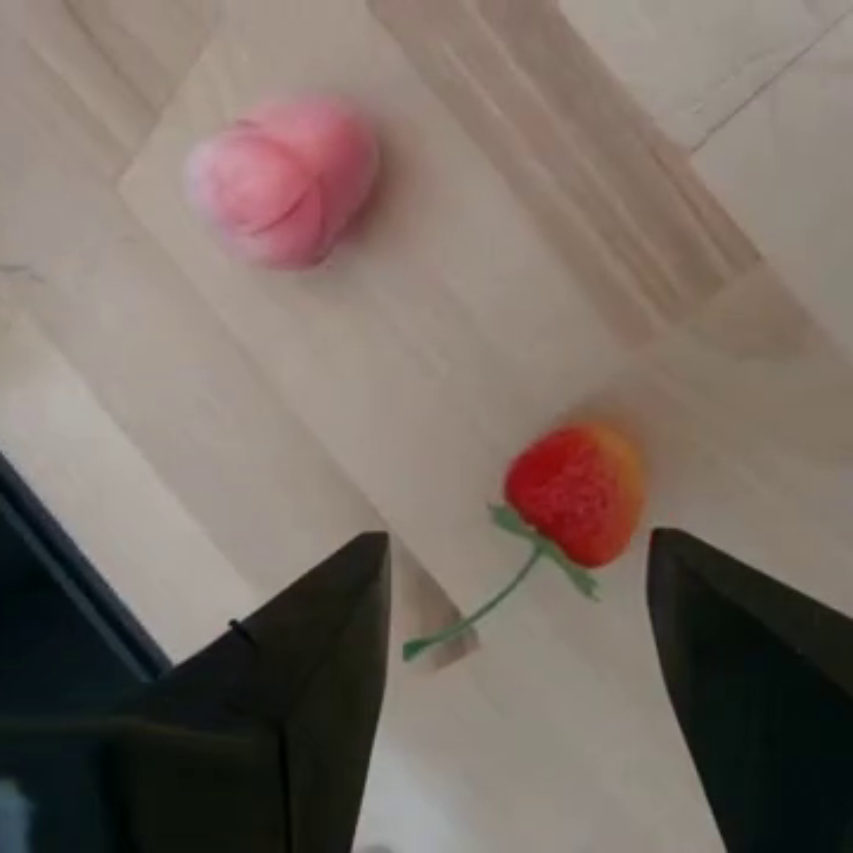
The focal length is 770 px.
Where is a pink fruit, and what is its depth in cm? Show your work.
Position in the image: (283, 183)
Opposite edges: (253, 112), (339, 245)
Apparent span = sqrt((339 - 253)**2 + (245 - 112)**2) = 158 px
Real span ~ 2.7 cm
Distance from the camera = focal length * real span / apparent span = 770 * 2.7 / 158 = 13.2 cm
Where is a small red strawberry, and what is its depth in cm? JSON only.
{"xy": [576, 494], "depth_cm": 13.6}
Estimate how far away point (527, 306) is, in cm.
14.2
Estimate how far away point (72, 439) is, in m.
0.20
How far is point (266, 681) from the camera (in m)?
0.06
